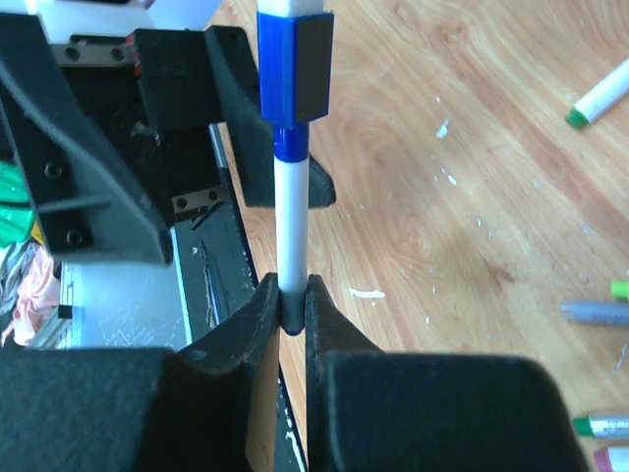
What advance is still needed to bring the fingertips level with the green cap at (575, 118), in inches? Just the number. 4.5
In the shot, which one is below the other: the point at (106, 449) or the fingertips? the point at (106, 449)
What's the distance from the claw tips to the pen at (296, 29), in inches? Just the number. 3.7
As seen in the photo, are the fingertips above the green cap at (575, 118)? no
